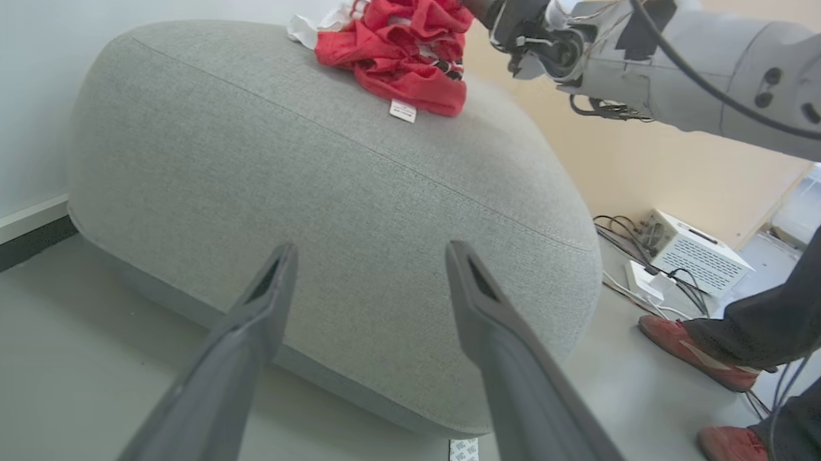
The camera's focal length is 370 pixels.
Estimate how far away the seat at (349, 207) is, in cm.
33.9
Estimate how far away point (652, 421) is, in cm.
64.8
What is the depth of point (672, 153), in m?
1.263
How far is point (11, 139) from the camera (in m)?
0.376
